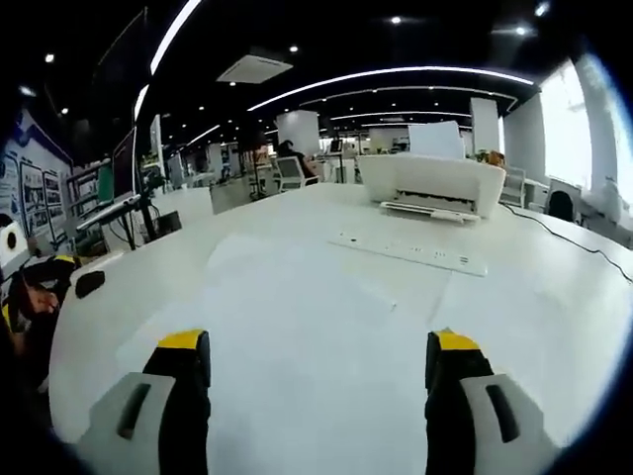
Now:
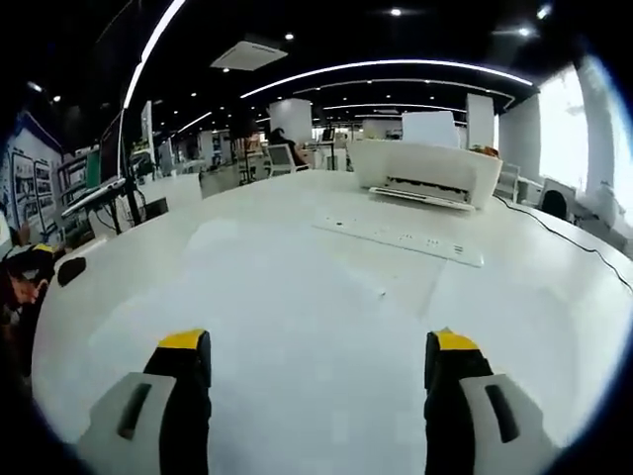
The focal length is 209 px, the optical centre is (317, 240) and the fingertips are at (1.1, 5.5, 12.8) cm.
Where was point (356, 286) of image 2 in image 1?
[365, 298]
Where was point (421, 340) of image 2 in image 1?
[423, 343]
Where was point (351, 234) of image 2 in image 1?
[363, 249]
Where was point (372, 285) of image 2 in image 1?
[380, 297]
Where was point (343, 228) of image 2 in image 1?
[357, 244]
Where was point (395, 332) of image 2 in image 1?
[403, 339]
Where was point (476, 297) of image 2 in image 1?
[479, 304]
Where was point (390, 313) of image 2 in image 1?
[397, 323]
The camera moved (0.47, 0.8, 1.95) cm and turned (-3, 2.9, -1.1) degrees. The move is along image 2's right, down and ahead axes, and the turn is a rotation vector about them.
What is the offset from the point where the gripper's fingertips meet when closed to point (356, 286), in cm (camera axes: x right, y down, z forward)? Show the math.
In image 1: (365, 298)
Lens distortion: small
Corrected for the turn = (365, 298) rotated by (3, -2.9, 1.1) degrees = (352, 287)
Disparity in x = 352 - 356 = -4 px, too small to triangulate
Depth ≈ 20.3 cm
Right of the camera ≈ 3.9 cm
Down from the camera ≈ 4.6 cm
From the fingertips = (right, down, depth) - fingertips = (3.9, 4.6, 20.3) - (1.1, 5.5, 12.8) = (2.8, -0.9, 7.5) cm
If I closed now, would that point be between the fingertips? no
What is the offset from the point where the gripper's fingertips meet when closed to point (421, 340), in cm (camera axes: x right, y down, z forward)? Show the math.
In image 1: (423, 343)
Lens distortion: too large to triangulate
Depth ≈ 13.4 cm
Right of the camera ≈ 8.1 cm
Down from the camera ≈ 7.8 cm
From the fingertips = (right, down, depth) - fingertips = (8.1, 7.8, 13.4) - (1.1, 5.5, 12.8) = (7.0, 2.3, 0.6) cm
If I closed now, would that point be between the fingertips? no
